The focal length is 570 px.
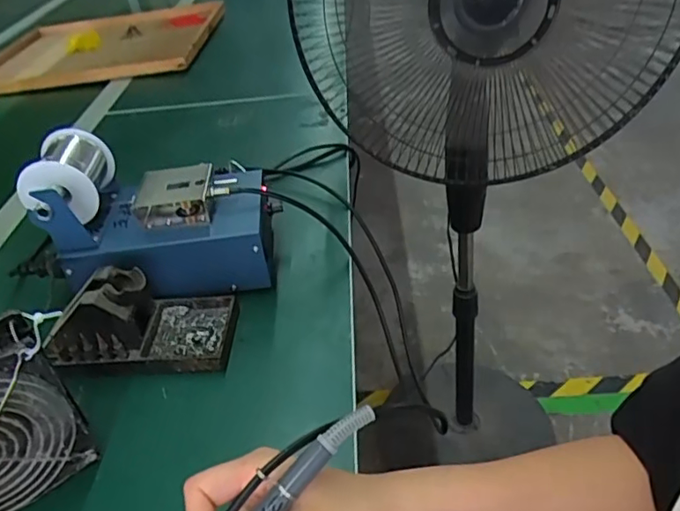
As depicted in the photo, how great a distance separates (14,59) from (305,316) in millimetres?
1297

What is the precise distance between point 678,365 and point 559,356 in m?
1.112

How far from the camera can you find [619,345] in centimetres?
140.1

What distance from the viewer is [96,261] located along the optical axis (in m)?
0.492

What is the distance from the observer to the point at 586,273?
162.4cm

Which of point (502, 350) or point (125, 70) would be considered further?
point (502, 350)

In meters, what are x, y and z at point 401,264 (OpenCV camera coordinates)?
(0.186, 0.028, 1.730)

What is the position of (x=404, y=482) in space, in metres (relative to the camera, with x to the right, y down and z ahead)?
(0.037, 0.131, 0.328)

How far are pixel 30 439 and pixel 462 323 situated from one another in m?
0.802

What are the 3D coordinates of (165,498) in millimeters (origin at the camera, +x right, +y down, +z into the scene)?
(-118, 164, 381)

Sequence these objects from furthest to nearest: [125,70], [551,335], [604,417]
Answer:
[551,335] > [604,417] > [125,70]

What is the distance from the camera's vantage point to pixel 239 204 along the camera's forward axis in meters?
0.520

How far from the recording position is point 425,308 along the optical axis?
5.108 ft

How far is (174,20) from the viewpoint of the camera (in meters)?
1.376

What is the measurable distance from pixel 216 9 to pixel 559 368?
3.888 ft

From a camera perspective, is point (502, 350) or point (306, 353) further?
point (502, 350)

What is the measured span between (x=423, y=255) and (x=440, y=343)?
0.396 metres

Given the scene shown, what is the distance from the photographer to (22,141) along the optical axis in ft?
3.381

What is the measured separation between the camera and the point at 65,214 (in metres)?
0.469

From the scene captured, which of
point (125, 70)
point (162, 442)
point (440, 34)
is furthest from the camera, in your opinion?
point (125, 70)

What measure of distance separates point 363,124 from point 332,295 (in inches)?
10.35

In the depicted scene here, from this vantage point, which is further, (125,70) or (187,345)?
(125,70)

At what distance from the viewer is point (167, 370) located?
458 millimetres
